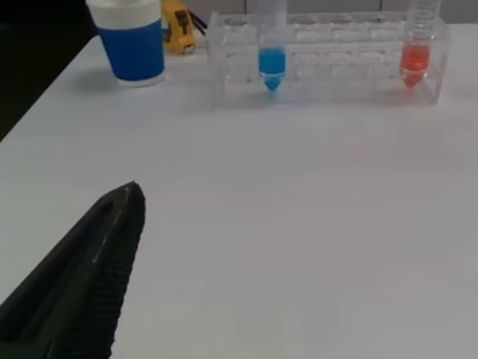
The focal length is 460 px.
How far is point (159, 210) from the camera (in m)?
0.355
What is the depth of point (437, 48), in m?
0.451
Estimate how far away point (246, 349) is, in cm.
25.9
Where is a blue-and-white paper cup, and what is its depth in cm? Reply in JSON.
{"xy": [124, 7], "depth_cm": 45.9}
